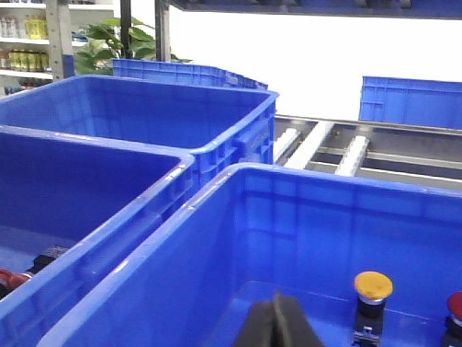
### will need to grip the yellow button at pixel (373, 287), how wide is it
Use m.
0.036m

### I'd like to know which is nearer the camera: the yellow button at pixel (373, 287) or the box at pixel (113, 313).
The box

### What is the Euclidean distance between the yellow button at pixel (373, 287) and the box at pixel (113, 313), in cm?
24.4cm

